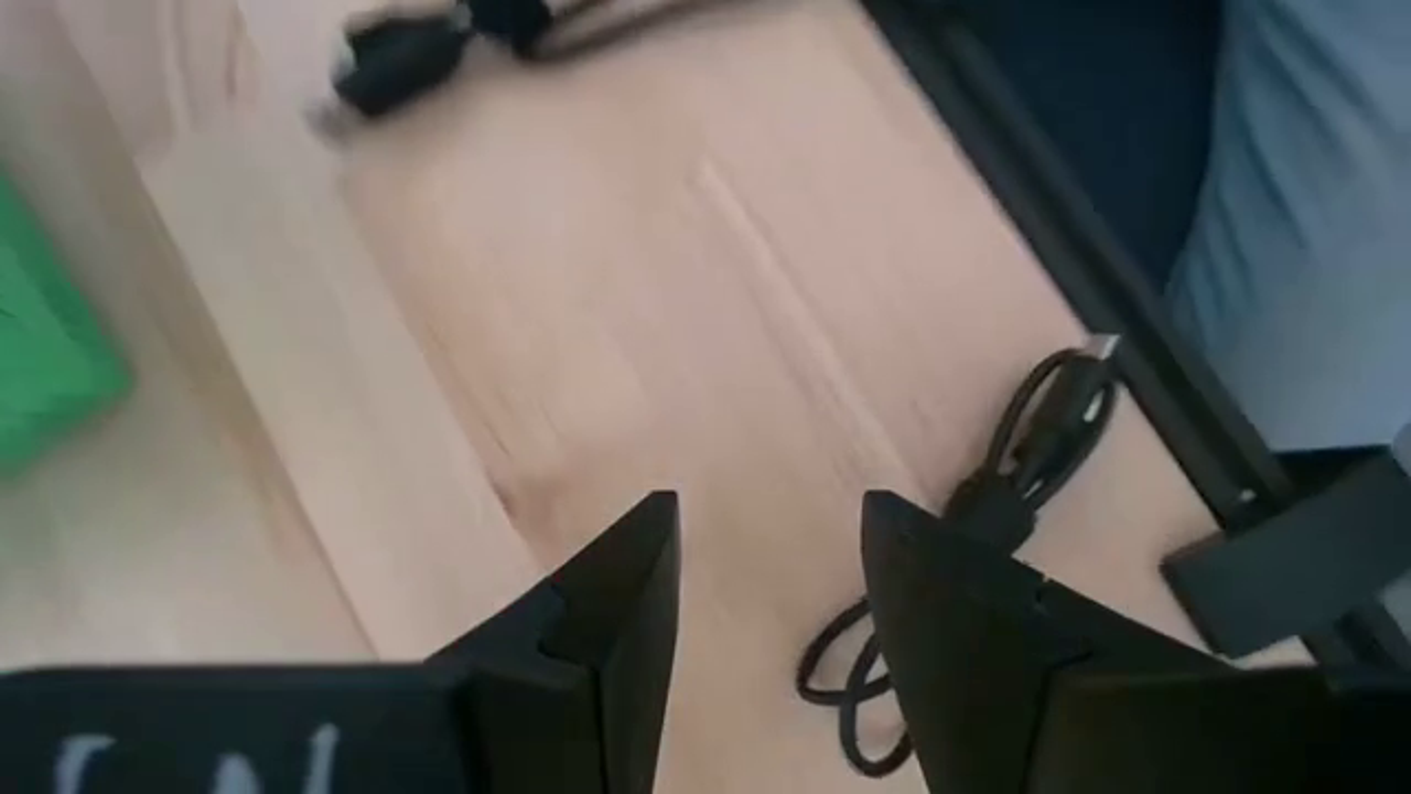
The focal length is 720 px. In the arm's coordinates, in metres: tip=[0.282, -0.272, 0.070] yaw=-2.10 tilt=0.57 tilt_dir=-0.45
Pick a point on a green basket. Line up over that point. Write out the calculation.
Green basket: pixel (67, 378)
Spot straight below the gripper: (769, 543)
Offset right in the image ≈ -0.159 m
Offset up in the image ≈ 0.036 m
Image right, in the arm's axes = (cos(yaw), sin(yaw)) = (cos(-2.10), sin(-2.10)) = (-0.505, -0.863)
Image up, in the arm's axes = (-sin(yaw), cos(yaw)) = (0.863, -0.505)
Move = offset right * image right + offset up * image up = -0.159 * (-0.505, -0.863) + 0.036 * (0.863, -0.505) = (0.111, 0.119) m
Target = tip + move = (0.282, -0.272) + (0.111, 0.119) = (0.393, -0.153) m
Distance to move = sqrt(0.111^2 + 0.119^2) = 0.163 m
Already lined up (within 0.02 m)? 0.163 >= 0.02, so no
